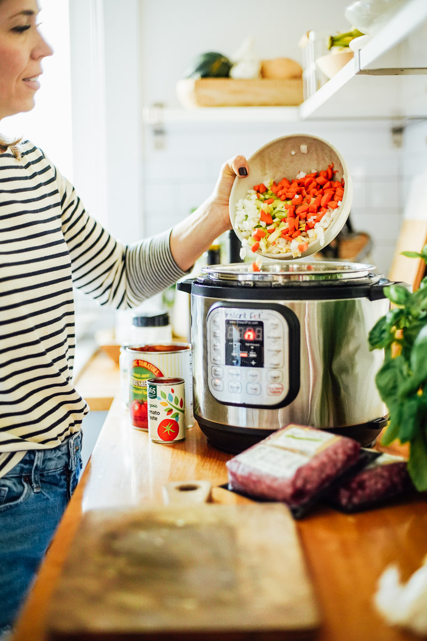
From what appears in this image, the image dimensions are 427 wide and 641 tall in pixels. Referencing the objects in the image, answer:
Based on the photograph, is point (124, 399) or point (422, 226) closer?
point (124, 399)

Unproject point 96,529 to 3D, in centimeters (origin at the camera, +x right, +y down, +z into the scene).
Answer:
(-12, 21, 61)

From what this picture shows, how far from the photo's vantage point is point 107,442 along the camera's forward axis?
3.27 feet

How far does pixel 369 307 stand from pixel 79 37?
176 centimetres

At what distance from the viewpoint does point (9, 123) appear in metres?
1.64

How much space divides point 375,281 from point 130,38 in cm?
160

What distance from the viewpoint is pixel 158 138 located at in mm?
2164

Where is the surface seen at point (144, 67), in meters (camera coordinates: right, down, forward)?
(-0.25, -0.90, 2.14)

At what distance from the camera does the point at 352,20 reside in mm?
1007

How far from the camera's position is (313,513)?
2.33ft

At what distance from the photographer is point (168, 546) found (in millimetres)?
570

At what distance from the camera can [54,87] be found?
200 cm

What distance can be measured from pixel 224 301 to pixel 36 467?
0.40m

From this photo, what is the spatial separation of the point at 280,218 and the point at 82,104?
1419 millimetres

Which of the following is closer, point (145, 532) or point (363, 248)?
point (145, 532)

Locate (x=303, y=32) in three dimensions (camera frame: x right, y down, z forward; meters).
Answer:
(0.32, -1.02, 2.12)

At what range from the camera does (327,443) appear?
731mm

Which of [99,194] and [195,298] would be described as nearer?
[195,298]

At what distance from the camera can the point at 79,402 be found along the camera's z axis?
101 cm

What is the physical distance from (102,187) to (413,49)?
1500 millimetres

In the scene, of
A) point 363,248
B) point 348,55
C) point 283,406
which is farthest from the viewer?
point 363,248

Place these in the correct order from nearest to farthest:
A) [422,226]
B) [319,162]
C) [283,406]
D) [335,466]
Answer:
[335,466] < [283,406] < [319,162] < [422,226]

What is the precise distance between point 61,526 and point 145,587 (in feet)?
0.70
